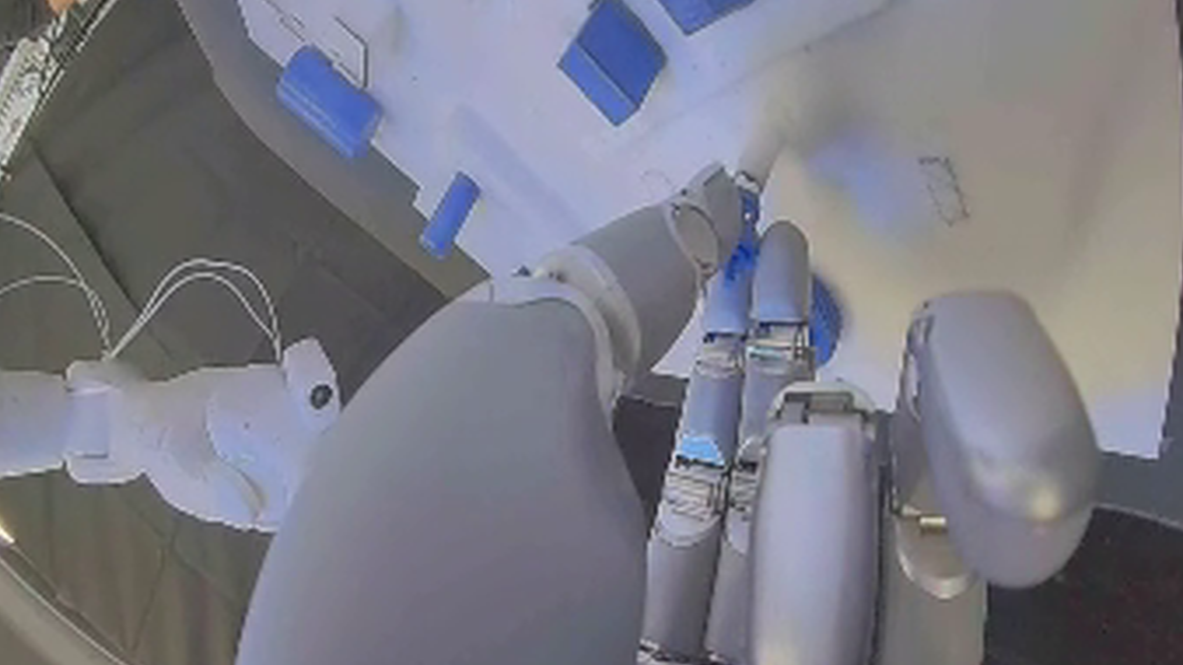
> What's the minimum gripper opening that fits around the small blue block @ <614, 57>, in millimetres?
Approximately 20 mm.
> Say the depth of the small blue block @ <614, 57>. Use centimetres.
About 11 cm from the camera.
